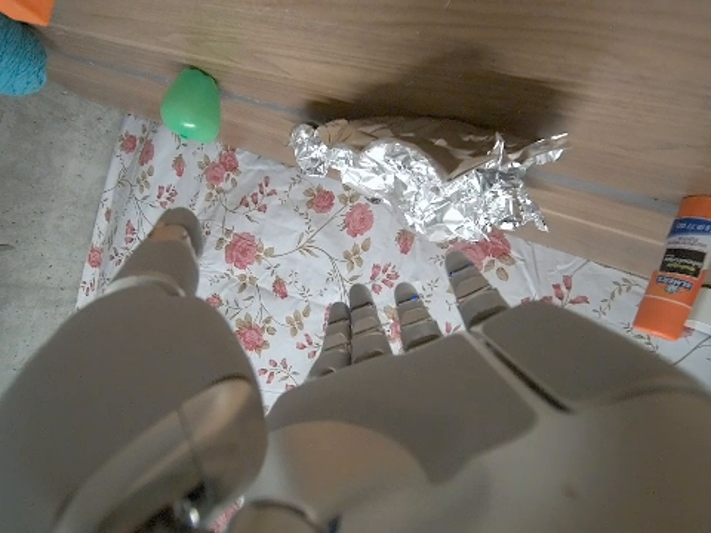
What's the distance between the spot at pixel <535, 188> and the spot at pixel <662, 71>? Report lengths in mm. It's about 189 mm.
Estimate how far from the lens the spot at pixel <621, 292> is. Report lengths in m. Somewhere near 0.556 m.
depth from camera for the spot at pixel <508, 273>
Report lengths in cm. About 59.0 cm.
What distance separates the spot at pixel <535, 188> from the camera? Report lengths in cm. About 37.4 cm.
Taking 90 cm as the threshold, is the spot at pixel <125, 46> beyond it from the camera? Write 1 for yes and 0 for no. 0
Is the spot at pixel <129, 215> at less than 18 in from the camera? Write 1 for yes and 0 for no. 0
